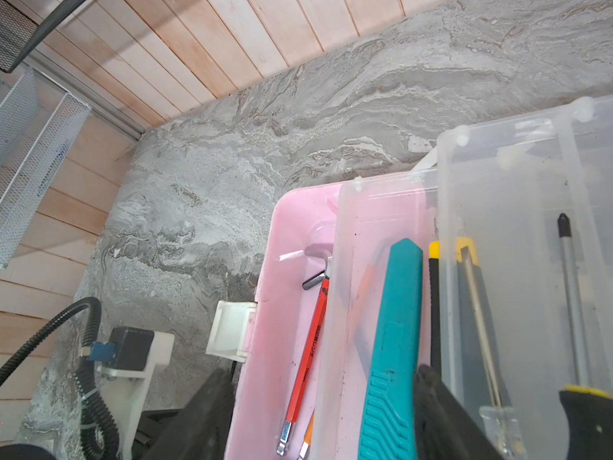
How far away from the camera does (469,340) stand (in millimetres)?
151

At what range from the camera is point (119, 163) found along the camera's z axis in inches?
31.59

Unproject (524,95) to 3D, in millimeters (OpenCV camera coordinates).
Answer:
(223, -129, 297)

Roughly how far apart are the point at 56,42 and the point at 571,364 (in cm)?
90.1

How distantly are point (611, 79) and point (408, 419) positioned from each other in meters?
0.326

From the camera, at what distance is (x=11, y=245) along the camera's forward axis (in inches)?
20.84

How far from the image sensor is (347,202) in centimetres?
25.0

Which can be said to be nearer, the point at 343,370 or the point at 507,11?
the point at 343,370

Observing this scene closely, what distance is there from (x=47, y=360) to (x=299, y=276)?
24.95 inches

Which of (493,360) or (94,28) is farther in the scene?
(94,28)

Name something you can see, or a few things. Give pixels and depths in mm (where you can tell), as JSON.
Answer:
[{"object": "red hex key", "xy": [306, 348], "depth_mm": 308}, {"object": "black-and-yellow screwdriver", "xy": [572, 320], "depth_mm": 133}, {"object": "clear tray", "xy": [515, 164]}, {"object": "teal utility knife", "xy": [392, 368], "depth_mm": 192}]

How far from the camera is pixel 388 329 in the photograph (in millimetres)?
203

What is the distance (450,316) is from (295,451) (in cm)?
22.3

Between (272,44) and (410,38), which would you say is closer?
(410,38)

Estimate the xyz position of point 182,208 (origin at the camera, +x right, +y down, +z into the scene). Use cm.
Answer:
(-21.9, -3.8, 55.1)

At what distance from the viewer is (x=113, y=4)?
20.99 inches

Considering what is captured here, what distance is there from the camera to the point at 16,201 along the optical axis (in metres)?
0.550

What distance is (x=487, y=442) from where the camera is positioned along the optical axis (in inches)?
2.62
